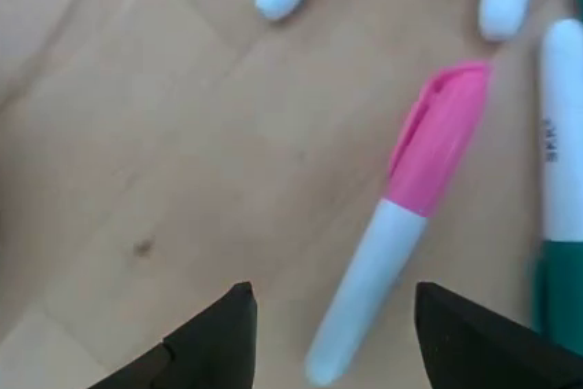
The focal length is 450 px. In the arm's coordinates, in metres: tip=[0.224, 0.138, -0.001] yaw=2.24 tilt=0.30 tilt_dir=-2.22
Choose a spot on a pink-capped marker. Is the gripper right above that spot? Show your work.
Pink-capped marker: pixel (399, 238)
Going straight down, the gripper lands at: (332, 298)
Offset right in the picture ≈ 0.015 m
Offset up in the picture ≈ 0.015 m
Picture right, in the arm's axes = (cos(yaw), sin(yaw)) = (cos(2.24), sin(2.24)) = (-0.620, 0.784)
Picture up, in the arm's axes = (-sin(yaw), cos(yaw)) = (-0.784, -0.620)
Move = offset right × picture right + offset up × picture up = 0.015 × (-0.620, 0.784) + 0.015 × (-0.784, -0.620) = (-0.021, 0.002) m
Goal = tip + move = (0.224, 0.138) + (-0.021, 0.002) = (0.203, 0.140) m
Length of the move = √((-0.021)² + 0.002²) = 0.021 m
Lined up (within 0.02 m)? 0.021 ≥ 0.02, so no
